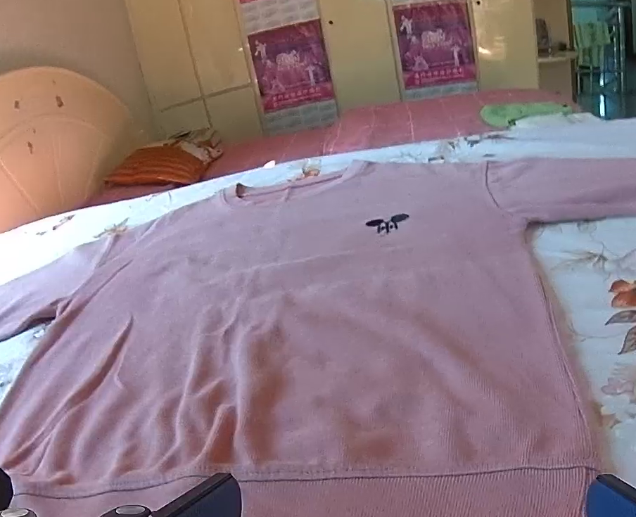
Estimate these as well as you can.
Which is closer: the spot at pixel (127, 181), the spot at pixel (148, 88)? The spot at pixel (127, 181)
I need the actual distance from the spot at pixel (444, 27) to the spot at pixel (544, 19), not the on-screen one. Approx. 61 cm
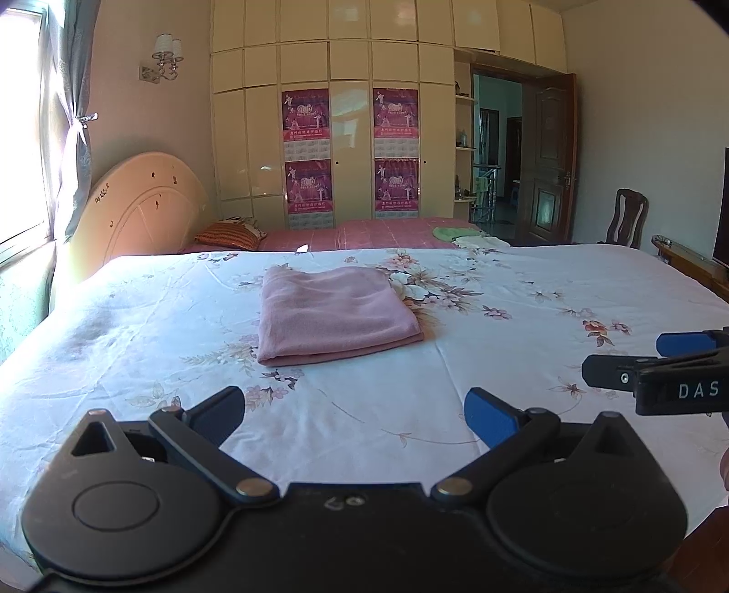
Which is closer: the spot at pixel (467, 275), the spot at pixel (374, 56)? The spot at pixel (467, 275)
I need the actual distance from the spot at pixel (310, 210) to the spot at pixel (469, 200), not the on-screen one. Approx. 156 cm
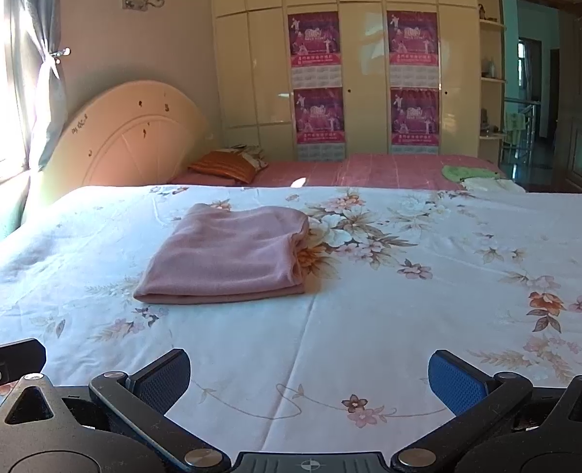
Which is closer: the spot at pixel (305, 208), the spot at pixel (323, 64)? The spot at pixel (305, 208)
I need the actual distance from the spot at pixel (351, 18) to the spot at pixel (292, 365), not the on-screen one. Approx. 275 cm
